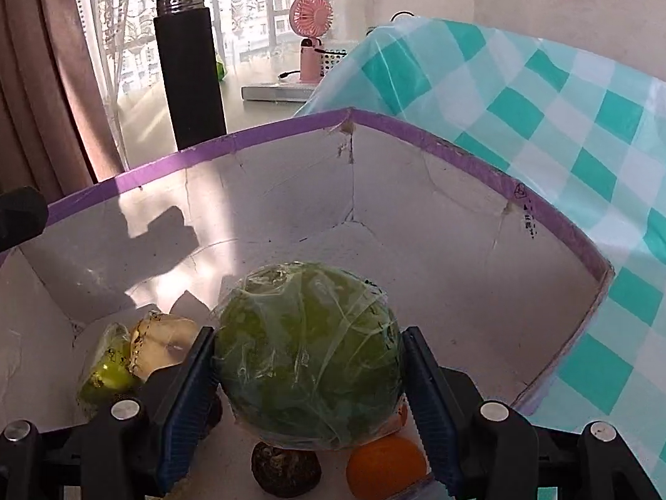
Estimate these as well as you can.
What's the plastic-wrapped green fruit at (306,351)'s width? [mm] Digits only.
49
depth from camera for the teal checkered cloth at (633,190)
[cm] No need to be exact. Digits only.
33
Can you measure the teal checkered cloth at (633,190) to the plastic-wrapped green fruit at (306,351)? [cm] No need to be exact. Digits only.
45
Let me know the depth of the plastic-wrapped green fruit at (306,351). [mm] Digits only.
94
